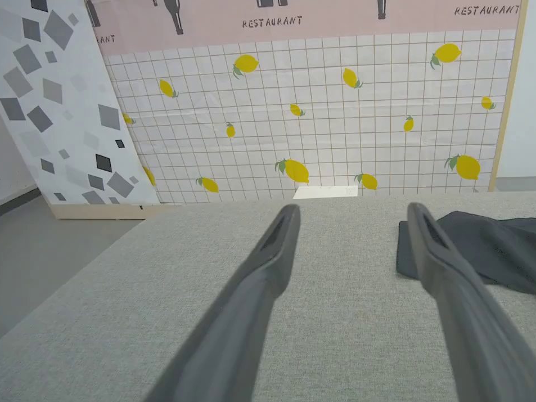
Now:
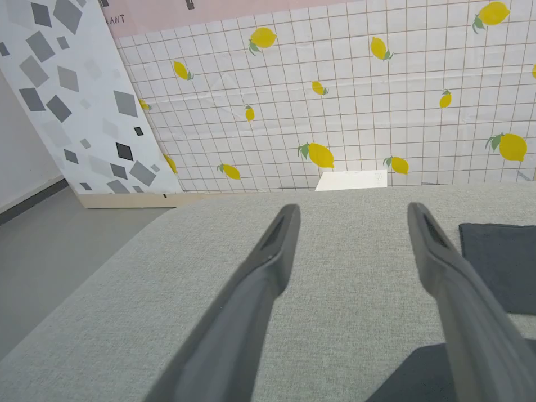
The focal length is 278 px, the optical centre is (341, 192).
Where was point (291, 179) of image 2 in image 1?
[268, 193]
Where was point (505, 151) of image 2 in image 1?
[461, 171]
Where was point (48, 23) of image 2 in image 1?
[37, 38]
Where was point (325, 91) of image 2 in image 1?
[302, 113]
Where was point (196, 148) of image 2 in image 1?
[176, 161]
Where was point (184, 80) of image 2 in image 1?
[169, 97]
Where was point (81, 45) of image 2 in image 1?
[69, 60]
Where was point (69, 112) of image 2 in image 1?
[50, 123]
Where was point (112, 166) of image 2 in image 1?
[90, 177]
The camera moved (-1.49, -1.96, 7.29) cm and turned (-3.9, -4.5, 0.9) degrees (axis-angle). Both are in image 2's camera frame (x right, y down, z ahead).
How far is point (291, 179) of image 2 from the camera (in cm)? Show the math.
Match in image 1: (268, 193)
Lens distortion: small
Without the rotation = (268, 193) rotated by (3.9, 4.5, -0.9) degrees = (291, 175)
Disparity in y = 175 - 179 = -4 px, too small to triangulate
Depth by eye ~ 101.1 cm
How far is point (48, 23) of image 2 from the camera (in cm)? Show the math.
Match in image 1: (37, 38)
Lens distortion: too large to triangulate
Depth by eye ~ 80.8 cm
